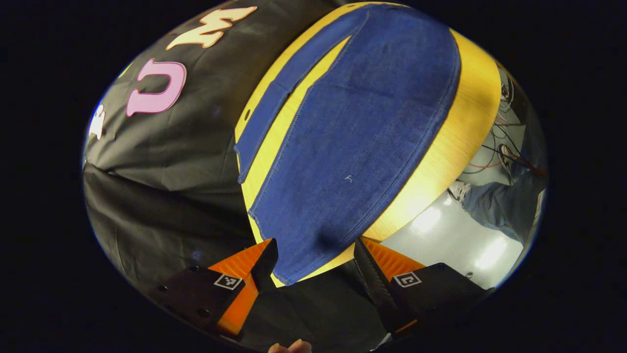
Tell me how far into the scene the jeans at (x=353, y=147) sits, measured from the camera. Answer in millimetres. A rough figure will do.
156 mm.
Please report the distance between the lens and the spot at (x=310, y=245). Answer in millimetres. A rough figure will do.
181 mm.
Checking: how far is the spot at (x=369, y=182) from my camera right now (millimetres)? A rough figure will do.
136 mm.
Estimate depth: the spot at (x=186, y=206). Answer in millimetres. A rough figure will do.
615 mm.
What is the depth value of the spot at (x=187, y=199) (millimetres)? A rough figure will do.
637 mm.
ok so the spot at (x=220, y=205) and the spot at (x=219, y=75), which one is further away from the camera in this shot
The spot at (x=220, y=205).
